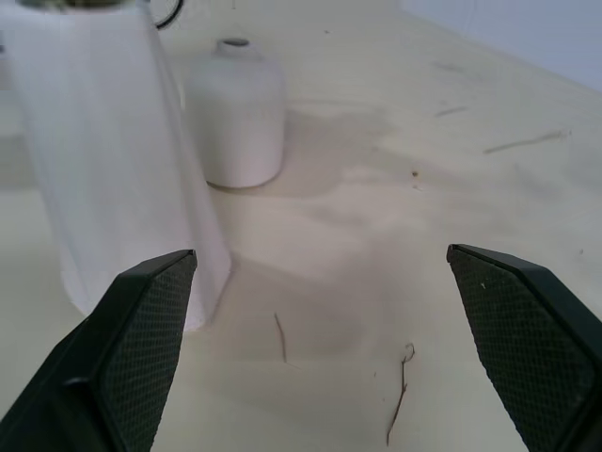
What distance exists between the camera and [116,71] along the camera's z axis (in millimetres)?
111

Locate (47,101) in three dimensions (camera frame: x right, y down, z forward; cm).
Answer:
(-7.6, -3.8, 11.3)

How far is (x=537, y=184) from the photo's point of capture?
33.5 cm

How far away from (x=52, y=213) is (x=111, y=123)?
0.156ft

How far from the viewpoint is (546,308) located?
0.218 feet

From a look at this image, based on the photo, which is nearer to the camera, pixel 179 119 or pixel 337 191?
pixel 179 119

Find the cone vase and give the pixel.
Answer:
[121,161]

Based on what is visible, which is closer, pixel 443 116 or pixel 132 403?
pixel 132 403

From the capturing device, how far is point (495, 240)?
0.893 feet

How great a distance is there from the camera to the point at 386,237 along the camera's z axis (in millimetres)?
262

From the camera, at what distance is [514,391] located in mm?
74

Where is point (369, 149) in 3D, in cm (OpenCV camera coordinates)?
(6.9, -7.1, 34.8)

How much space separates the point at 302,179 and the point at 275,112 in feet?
0.225

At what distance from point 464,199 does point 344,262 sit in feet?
0.440

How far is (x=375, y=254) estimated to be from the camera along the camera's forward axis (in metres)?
0.249

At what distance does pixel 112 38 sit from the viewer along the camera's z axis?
0.107 metres

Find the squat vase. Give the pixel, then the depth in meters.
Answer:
[237,112], 0.239 meters

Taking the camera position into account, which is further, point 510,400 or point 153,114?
point 153,114

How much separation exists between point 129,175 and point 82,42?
42mm
